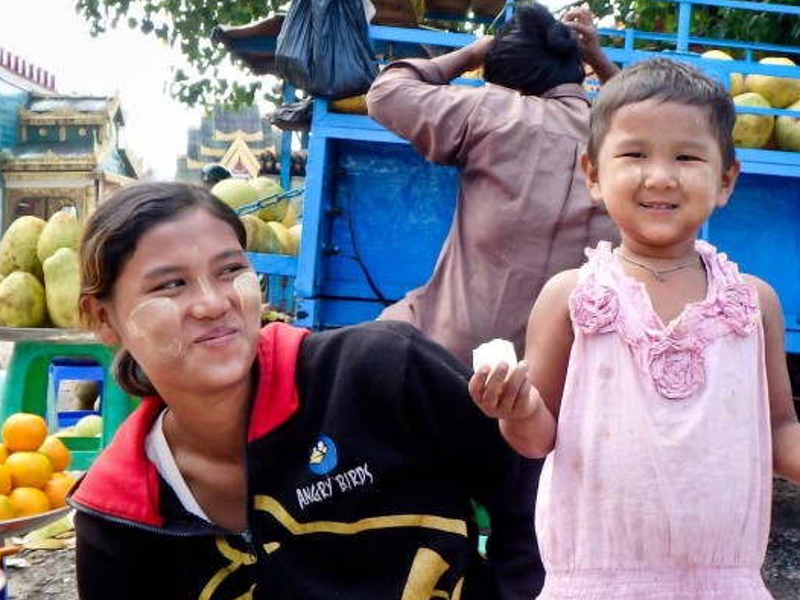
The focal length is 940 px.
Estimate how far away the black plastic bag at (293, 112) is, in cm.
430.9
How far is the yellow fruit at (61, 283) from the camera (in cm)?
438.7
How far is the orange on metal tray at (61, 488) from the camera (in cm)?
269.4
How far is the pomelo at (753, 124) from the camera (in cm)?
391.8
